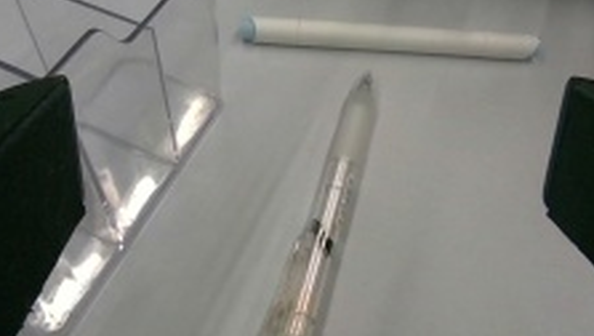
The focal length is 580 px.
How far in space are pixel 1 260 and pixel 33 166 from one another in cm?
1.4

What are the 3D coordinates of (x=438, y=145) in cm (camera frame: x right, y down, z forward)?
(6.2, -1.0, 25.8)

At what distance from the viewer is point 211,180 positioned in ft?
0.803

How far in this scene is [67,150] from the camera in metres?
0.091

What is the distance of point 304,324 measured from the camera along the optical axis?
213 millimetres

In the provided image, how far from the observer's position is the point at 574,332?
8.51 inches

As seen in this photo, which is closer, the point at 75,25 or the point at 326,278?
the point at 75,25

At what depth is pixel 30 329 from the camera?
0.208 m

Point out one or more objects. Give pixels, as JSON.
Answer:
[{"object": "clear pen", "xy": [323, 230]}]

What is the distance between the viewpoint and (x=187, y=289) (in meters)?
0.219

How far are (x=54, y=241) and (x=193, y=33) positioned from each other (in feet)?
0.426

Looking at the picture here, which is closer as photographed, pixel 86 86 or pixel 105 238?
pixel 86 86

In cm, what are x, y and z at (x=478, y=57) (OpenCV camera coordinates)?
(9.0, -5.5, 28.8)

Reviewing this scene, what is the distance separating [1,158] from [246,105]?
0.196 metres

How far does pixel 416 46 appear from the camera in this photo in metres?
0.281

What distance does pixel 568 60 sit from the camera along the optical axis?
28.9 cm

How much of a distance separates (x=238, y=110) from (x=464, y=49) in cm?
11.4

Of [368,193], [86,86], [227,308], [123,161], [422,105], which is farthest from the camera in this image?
[422,105]
